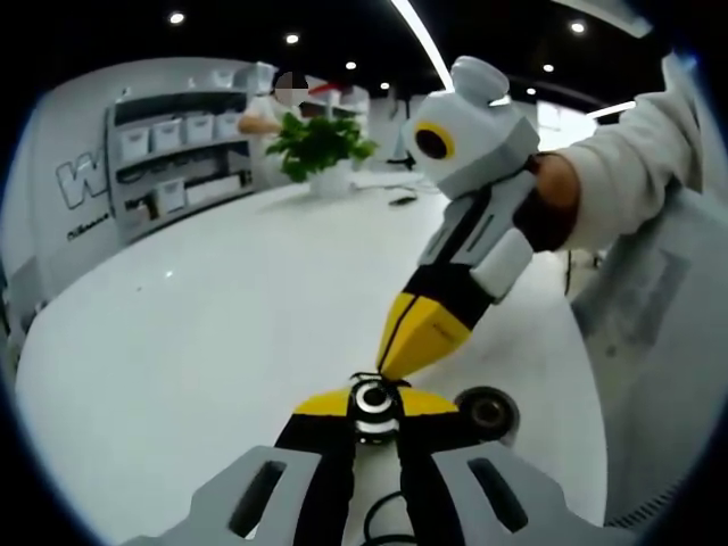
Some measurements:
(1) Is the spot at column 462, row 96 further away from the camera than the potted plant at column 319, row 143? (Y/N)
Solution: N
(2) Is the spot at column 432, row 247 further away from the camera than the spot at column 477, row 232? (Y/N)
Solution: Y
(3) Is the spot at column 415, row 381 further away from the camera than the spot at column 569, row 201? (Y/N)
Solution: Y
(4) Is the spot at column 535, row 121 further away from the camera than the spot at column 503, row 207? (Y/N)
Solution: Y
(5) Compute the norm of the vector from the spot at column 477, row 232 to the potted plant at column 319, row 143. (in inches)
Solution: roughly 27.2 inches
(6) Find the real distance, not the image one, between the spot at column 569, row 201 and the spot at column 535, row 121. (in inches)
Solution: roughly 217.6 inches
